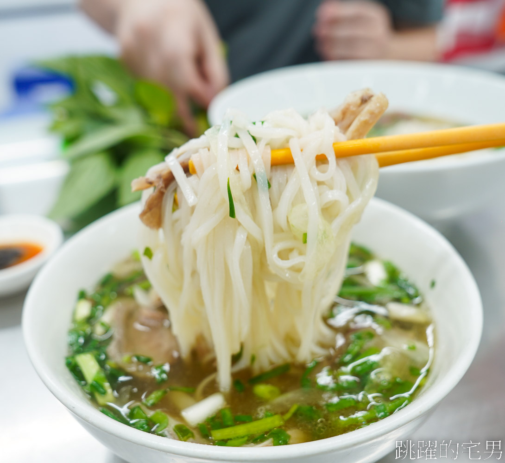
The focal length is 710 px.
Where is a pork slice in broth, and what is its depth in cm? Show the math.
Location: (141, 337)
Edges: (120, 301), (157, 364)
Size in the image = sqrt((157 - 120)^2 + (364 - 301)^2) = 73 px
True size ≈ 3.3 cm
Distance = focal length * true size / size in the image = 710 * 3.3 / 73 = 32.1 cm
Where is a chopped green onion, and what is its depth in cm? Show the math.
Location: (248, 428)
Edges: (212, 436), (283, 420)
Size in the image = sqrt((283 - 212)^2 + (436 - 420)^2) = 73 px
True size ≈ 2.8 cm
Distance = focal length * true size / size in the image = 710 * 2.8 / 73 = 27.2 cm
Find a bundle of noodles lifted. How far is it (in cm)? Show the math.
Location: (257, 233)
Edges: (186, 358), (352, 93)
Size in the image = sqrt((352 - 186)^2 + (358 - 93)^2) = 313 px
True size ≈ 11.9 cm
Distance = focal length * true size / size in the image = 710 * 11.9 / 313 = 27.0 cm
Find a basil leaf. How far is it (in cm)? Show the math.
Location: (103, 139)
Edges: (63, 153), (145, 126)
Size in the image = sqrt((145 - 63)^2 + (153 - 126)^2) = 86 px
True size ≈ 5.6 cm
Distance = focal length * true size / size in the image = 710 * 5.6 / 86 = 46.2 cm
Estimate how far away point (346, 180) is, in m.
0.269
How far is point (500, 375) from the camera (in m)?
0.310
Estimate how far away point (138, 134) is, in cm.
45.7
